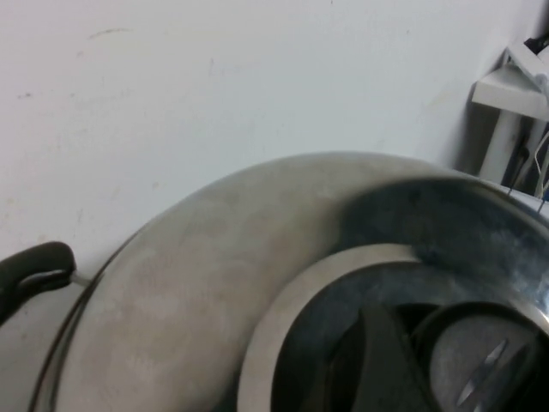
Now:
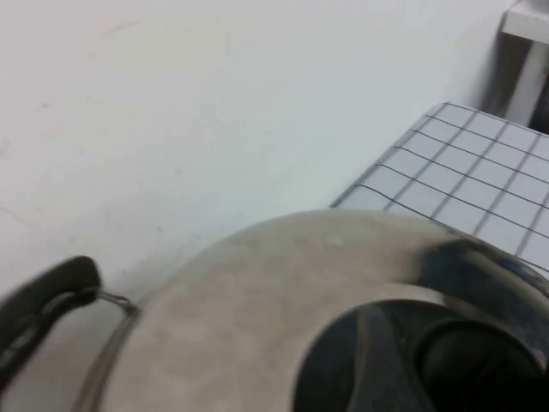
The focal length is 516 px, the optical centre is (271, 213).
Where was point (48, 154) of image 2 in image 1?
[28, 144]
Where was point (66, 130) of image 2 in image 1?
[48, 124]
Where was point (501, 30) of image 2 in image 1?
[471, 100]
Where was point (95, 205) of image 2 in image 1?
[72, 207]
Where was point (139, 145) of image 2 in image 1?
[120, 151]
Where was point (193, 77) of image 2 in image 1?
[178, 93]
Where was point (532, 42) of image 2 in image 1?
[500, 111]
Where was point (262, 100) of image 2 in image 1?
[244, 128]
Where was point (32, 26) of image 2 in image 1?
[24, 15]
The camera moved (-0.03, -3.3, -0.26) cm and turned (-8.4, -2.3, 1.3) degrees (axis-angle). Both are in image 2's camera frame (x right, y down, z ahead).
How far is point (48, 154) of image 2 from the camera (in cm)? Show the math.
Match in image 1: (28, 144)
Lens distortion: small
Without the rotation = (28, 144) rotated by (8.4, 2.3, -1.3) degrees = (44, 72)
Shift in y = 72 - 154 = -82 px
Pixels from centre = 72 - 213 = -141 px
Depth = (focal length * move down - pixels from centre * move ahead) / shift = (516 * (-3.3) - (-141) * (-0.26)) / (-82) = (-1702.8 - 36.66) / (-82) = -1739.46 / (-82) = 21.2 cm
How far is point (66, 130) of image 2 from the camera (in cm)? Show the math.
Match in image 1: (48, 124)
Lens distortion: small
Without the rotation = (48, 124) rotated by (8.4, 2.3, -1.3) degrees = (62, 51)
Shift in y = 51 - 130 = -79 px
Pixels from centre = 51 - 213 = -162 px
Depth = (focal length * move down - pixels from centre * move ahead) / shift = (516 * (-3.3) - (-162) * (-0.26)) / (-79) = (-1702.8 - 42.12) / (-79) = -1744.92 / (-79) = 22.1 cm
